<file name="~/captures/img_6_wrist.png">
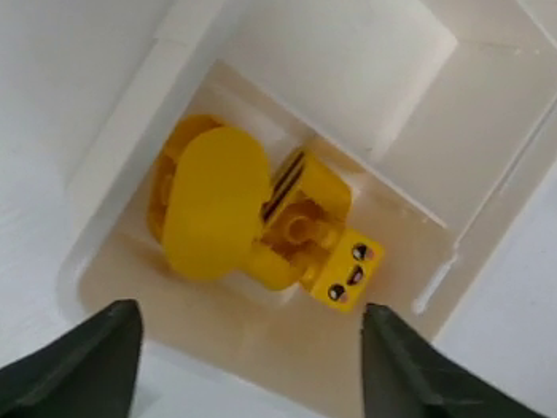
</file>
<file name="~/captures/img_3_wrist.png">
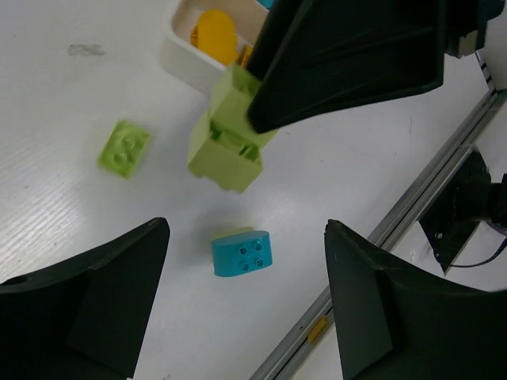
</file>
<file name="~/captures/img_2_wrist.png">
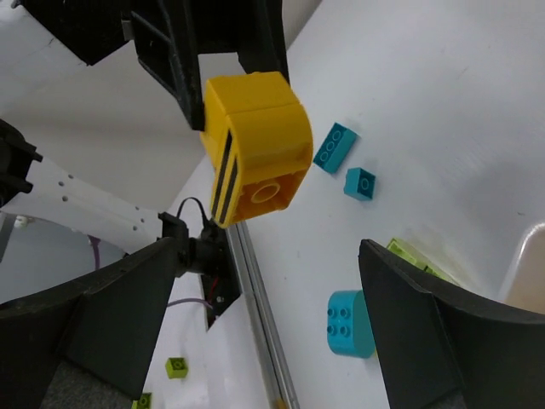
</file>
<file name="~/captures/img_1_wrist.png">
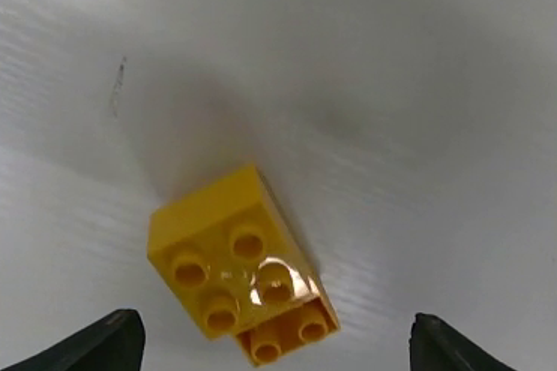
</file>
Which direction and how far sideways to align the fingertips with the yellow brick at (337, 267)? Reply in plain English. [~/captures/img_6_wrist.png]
0.04 metres to the right.
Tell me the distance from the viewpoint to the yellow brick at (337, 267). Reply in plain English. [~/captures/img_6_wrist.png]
About 0.27 metres from the camera.
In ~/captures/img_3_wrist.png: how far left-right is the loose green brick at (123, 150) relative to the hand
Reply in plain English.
That's 0.11 metres to the left.
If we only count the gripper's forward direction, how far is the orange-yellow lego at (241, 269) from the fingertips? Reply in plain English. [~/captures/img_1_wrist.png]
The orange-yellow lego at (241, 269) is 0.01 metres ahead.
